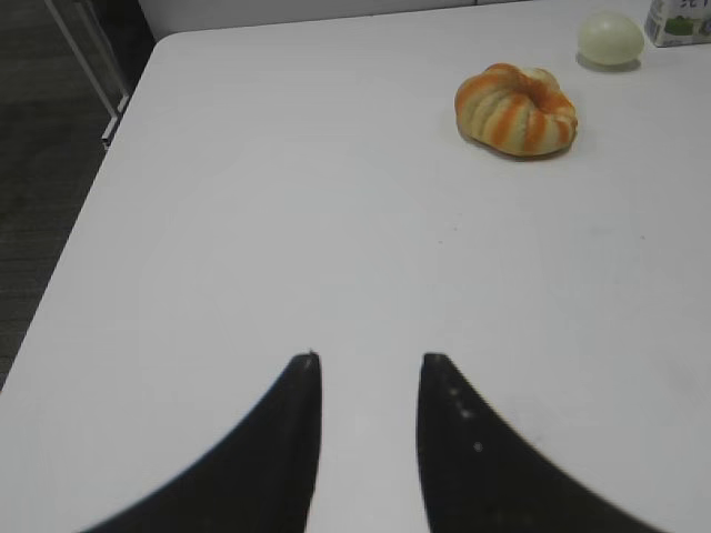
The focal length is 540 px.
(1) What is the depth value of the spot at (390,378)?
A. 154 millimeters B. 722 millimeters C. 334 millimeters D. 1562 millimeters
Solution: C. 334 millimeters
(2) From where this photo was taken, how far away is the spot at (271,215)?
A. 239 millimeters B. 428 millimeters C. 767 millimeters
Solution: B. 428 millimeters
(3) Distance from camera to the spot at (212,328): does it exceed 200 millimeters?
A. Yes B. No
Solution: A. Yes
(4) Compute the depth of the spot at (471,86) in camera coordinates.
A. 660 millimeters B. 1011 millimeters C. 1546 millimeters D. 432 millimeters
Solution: D. 432 millimeters
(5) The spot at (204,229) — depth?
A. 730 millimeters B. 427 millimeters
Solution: B. 427 millimeters
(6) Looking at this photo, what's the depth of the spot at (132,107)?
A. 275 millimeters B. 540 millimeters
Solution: B. 540 millimeters
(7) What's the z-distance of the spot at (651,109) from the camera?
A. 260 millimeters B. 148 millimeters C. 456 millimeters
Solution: C. 456 millimeters
